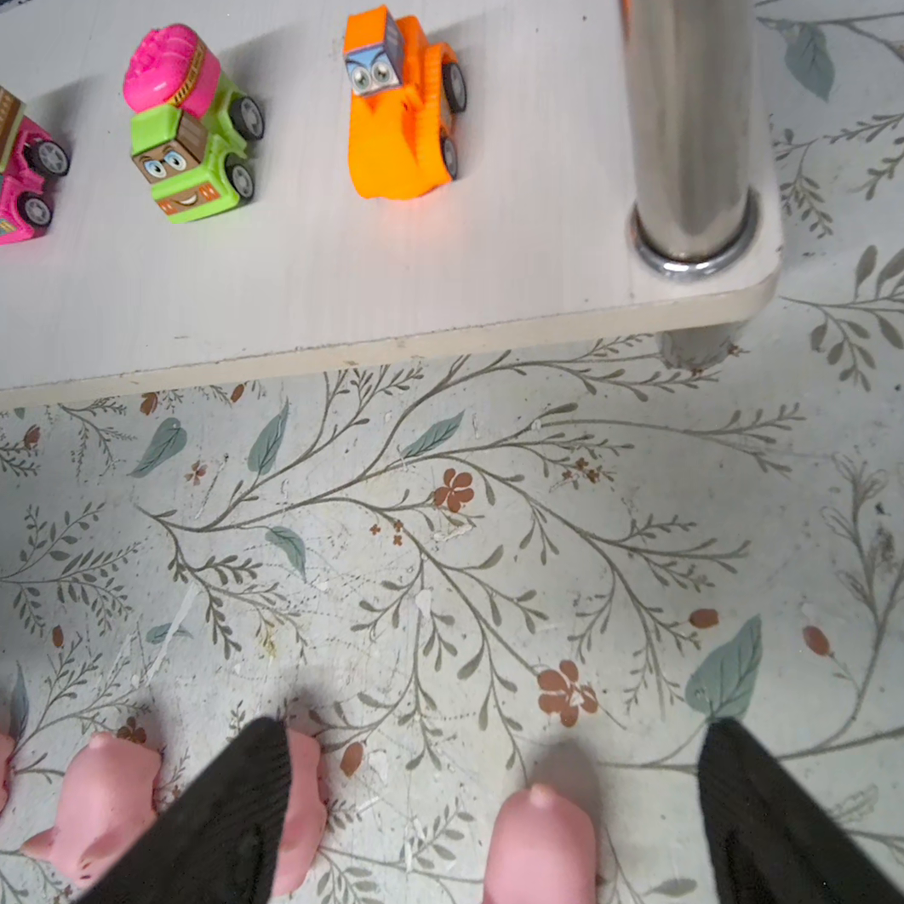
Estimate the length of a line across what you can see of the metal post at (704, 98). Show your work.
Real size: about 2.0 cm
Edge pixels: (630, 103), (750, 96)
Size in pixels = sqrt((750 - 630)^2 + (103 - 96)^2) = 120 px
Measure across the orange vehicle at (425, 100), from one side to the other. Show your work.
Real size: about 3.4 cm
Edge pixels: (351, 104), (466, 99)
Size in pixels = sqrt((466 - 351)^2 + (104 - 99)^2) = 115 px
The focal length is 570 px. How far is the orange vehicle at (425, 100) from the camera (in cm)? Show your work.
Distance = focal length * real size / size in pixels = 570 * 3.4 / 115 = 16.9 cm
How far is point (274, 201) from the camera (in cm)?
19.1
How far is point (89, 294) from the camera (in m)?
0.210
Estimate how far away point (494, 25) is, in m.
0.181
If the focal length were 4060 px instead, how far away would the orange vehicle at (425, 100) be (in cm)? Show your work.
Distance = focal length * real size / size in pixels = 4060 * 3.4 / 115 = 120.0 cm
